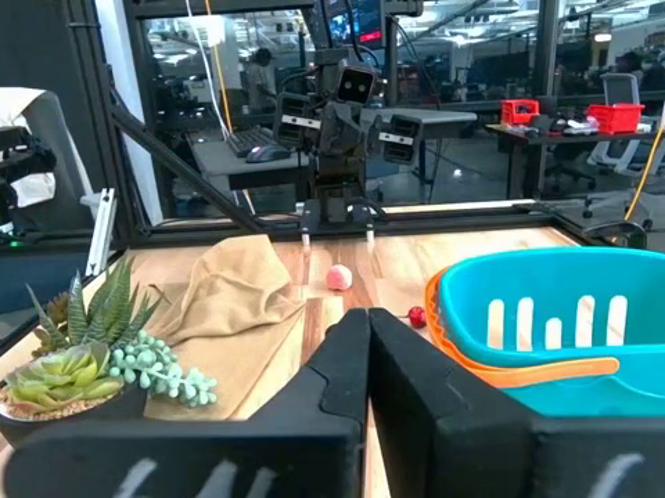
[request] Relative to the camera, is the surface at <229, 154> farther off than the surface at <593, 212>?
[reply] Nope
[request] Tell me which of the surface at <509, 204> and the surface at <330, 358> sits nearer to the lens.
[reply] The surface at <330, 358>
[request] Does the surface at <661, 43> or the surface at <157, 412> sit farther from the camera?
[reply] The surface at <661, 43>
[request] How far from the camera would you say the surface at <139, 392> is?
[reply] About 322 millimeters
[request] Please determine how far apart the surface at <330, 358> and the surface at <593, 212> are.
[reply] About 4049 millimeters
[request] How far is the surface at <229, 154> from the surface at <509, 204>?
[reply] About 831 millimeters
